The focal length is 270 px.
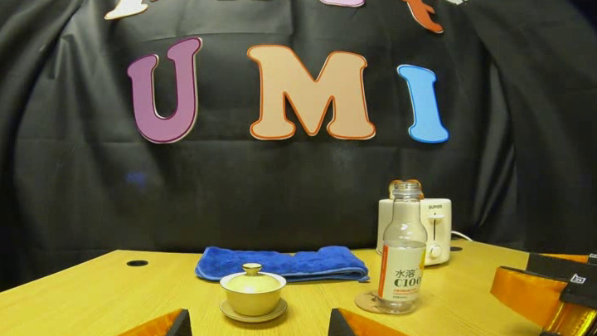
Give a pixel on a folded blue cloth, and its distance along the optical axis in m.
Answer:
(281, 263), 0.462 m

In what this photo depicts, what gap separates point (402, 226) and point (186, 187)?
554mm

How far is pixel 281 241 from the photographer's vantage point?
2.274ft

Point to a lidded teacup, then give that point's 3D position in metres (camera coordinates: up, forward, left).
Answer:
(252, 293), at (-0.166, 0.274, 0.050)

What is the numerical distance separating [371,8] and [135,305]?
1138 millimetres

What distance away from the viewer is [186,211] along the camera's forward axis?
66.4 cm

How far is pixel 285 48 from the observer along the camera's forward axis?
67.8cm

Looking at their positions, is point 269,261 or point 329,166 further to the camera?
point 329,166

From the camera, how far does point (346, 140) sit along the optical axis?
2.305 ft

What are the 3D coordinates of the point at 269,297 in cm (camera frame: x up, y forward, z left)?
(-17.6, 28.2, 3.0)

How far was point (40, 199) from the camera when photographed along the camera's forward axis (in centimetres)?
46.2

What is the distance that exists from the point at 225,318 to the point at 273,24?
844 millimetres

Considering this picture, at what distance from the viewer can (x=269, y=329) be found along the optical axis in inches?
10.31

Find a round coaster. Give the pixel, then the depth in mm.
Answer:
[372, 303], 334 mm

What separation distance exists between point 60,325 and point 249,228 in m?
0.545

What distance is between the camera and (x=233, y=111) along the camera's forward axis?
0.670 meters

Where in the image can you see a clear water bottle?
(403, 248)

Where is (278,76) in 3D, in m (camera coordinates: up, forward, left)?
(0.278, 0.672, 0.047)

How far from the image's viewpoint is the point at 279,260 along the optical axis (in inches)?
19.30

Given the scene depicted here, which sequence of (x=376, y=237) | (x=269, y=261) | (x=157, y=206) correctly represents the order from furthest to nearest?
(x=376, y=237) > (x=157, y=206) > (x=269, y=261)

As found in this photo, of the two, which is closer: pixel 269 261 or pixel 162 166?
pixel 269 261
